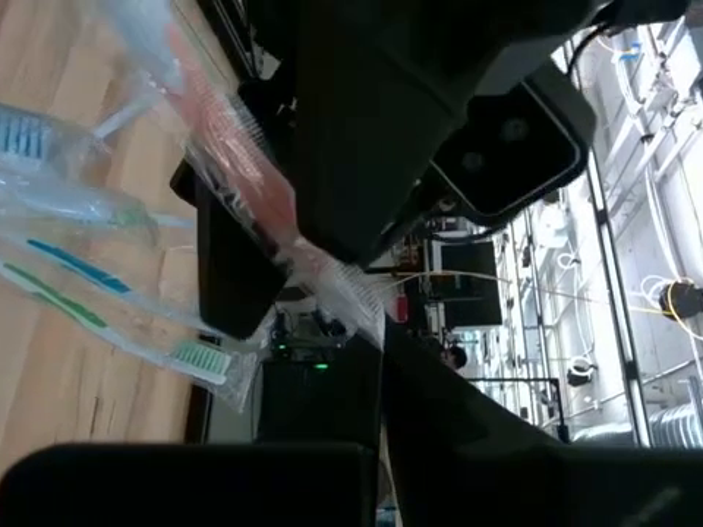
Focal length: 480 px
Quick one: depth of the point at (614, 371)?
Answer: 3.91 m
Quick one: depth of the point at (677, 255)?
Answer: 3.60 m
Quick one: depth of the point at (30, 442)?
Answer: 0.31 m
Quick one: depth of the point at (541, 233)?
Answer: 4.50 m
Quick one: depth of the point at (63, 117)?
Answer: 0.35 m
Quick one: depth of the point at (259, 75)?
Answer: 0.71 m
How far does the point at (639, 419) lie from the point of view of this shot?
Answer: 3.64 m
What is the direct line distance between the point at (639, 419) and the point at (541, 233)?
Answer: 1.74 m
